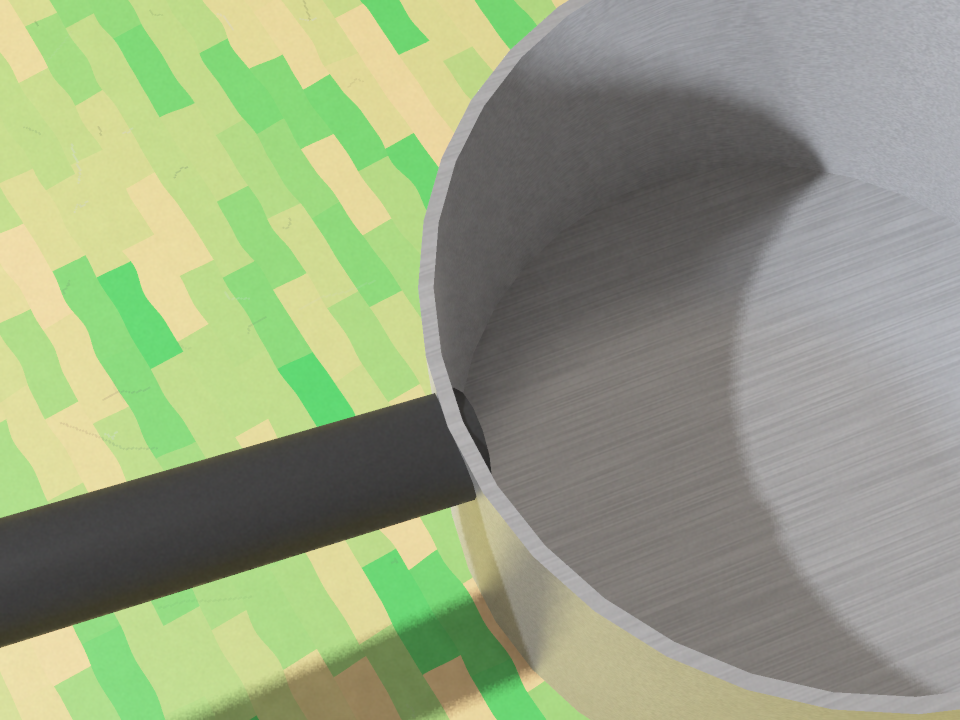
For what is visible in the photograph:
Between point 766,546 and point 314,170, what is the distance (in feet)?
0.511

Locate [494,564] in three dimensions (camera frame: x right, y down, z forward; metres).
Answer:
(0.003, 0.042, 0.330)

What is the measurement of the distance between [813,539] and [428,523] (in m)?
0.093

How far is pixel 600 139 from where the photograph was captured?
0.391 m

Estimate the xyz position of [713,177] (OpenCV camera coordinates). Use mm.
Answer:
(62, -48, 424)

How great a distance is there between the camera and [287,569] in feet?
1.264

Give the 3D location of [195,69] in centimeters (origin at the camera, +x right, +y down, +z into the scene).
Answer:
(-7.9, -8.1, 44.4)

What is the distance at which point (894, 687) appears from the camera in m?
0.368

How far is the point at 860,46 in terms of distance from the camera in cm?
37.6

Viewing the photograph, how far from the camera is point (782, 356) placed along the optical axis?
0.403 m

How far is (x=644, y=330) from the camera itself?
0.406 metres

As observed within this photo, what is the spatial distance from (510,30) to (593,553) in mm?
155

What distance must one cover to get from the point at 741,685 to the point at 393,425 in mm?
78

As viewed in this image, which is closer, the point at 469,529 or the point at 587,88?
the point at 469,529

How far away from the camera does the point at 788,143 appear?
16.35 inches

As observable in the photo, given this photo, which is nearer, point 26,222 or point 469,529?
point 469,529

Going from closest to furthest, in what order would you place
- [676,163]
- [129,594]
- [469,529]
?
[129,594], [469,529], [676,163]

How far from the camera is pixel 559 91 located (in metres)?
0.358

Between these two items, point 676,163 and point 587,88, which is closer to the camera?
point 587,88

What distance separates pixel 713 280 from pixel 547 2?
99mm

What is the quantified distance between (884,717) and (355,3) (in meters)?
0.261

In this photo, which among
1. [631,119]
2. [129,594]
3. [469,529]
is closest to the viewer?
[129,594]

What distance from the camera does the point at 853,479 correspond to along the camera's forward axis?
1.276ft
